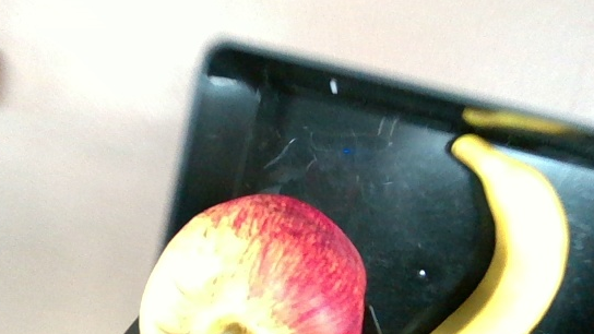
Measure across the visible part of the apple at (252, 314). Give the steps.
Actual span ≈ 6.9 cm
Edge pixels: (141, 306), (363, 323)
Apparent span = sqrt((363 - 141)^2 + (323 - 306)^2) = 223 px
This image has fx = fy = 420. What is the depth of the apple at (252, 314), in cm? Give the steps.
Distance from the camera = focal length * actual span / apparent span = 420 * 6.9 / 223 = 13.0 cm
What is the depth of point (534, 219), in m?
0.253
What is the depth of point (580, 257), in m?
0.283
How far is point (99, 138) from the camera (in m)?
0.342
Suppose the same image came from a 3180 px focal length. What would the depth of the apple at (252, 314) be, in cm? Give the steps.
Distance from the camera = focal length * actual span / apparent span = 3180 * 6.9 / 223 = 98.4 cm
